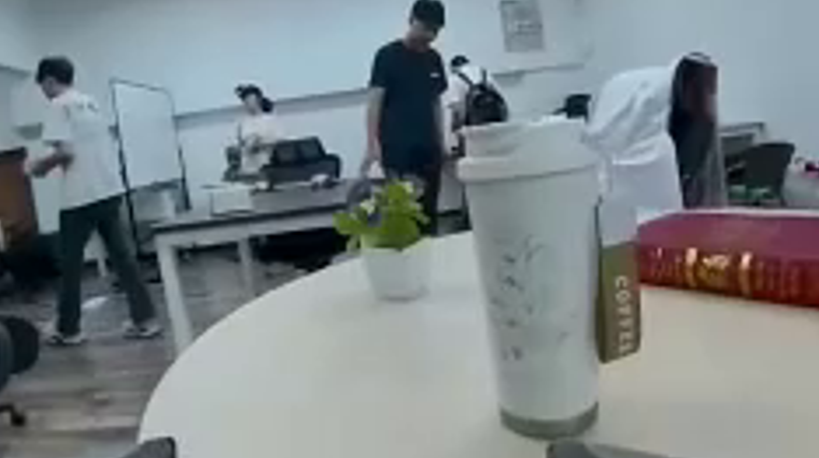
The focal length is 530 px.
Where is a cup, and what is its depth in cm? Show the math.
Pixel: (533, 274)
Edges: (481, 287), (595, 269)
Size in pixels = √((595 − 481)² + (287 − 269)²) = 115 px
True size ≈ 6.9 cm
Distance from the camera = focal length × true size / size in pixels = 530 × 6.9 / 115 = 31.8 cm
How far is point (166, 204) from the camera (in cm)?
508.0
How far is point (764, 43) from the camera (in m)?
2.90
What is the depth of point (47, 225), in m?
5.26
